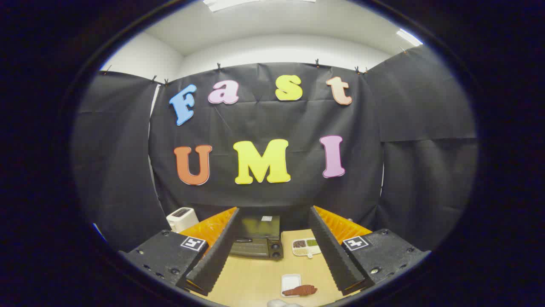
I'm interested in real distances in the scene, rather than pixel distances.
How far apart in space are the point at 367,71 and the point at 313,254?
1525 mm

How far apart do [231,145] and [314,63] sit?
39.42 inches

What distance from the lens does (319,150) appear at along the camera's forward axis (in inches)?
33.33

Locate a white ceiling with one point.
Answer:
(272,21)

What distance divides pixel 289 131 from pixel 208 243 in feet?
2.764

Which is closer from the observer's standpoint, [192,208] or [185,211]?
[185,211]

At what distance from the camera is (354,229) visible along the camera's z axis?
0.267ft

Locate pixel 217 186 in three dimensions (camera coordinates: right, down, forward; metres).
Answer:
(-0.388, 0.234, 0.821)

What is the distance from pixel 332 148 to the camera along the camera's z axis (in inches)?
32.80

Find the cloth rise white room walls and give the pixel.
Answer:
(144, 55)

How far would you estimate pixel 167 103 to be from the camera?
82.6 cm

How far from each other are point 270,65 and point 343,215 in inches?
55.84

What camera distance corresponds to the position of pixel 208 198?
0.805 m

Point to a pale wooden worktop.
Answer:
(251, 276)

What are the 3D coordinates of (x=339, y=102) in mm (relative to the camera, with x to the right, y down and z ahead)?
(448, -434, 830)

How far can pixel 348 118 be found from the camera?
823 millimetres

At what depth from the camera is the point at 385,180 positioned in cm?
74.2

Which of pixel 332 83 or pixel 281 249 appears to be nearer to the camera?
pixel 281 249

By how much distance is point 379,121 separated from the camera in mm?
782
